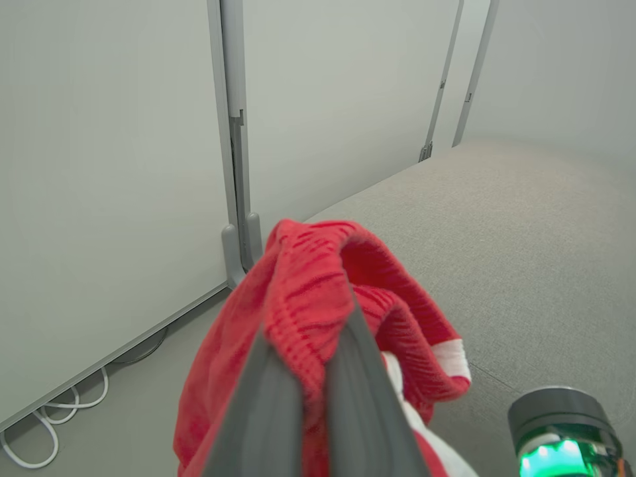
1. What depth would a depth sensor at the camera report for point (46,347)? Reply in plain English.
It's roughly 54.9 cm from the lens.
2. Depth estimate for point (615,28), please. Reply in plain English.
Close to 93.0 cm.
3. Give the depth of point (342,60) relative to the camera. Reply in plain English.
Its depth is about 85.4 cm.
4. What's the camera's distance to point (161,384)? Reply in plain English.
I'd estimate 69.6 cm.
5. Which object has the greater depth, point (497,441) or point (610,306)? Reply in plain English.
Point (610,306), it's more distant.
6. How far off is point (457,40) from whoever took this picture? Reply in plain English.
I'd estimate 125.5 cm.
